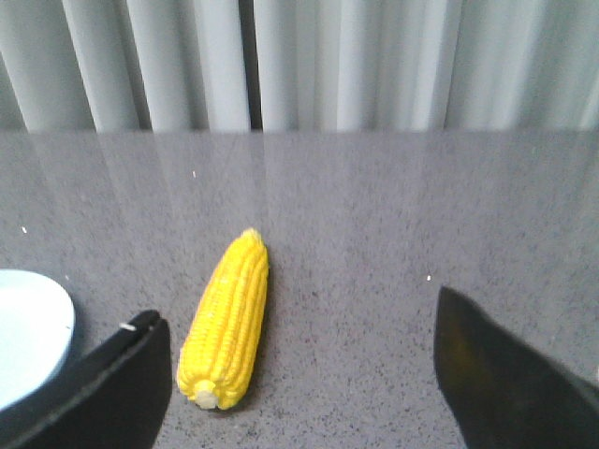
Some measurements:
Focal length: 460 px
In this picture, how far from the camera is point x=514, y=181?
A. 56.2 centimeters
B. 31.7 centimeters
A. 56.2 centimeters

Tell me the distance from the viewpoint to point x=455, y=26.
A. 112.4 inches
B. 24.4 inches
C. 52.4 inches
B. 24.4 inches

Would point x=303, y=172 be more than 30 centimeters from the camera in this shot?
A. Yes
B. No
A. Yes

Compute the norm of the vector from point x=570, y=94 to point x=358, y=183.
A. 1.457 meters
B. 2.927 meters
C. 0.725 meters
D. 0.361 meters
D. 0.361 meters

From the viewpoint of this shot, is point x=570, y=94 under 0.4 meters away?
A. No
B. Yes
A. No

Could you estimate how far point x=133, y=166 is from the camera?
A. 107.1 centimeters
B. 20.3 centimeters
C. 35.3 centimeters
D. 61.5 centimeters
D. 61.5 centimeters

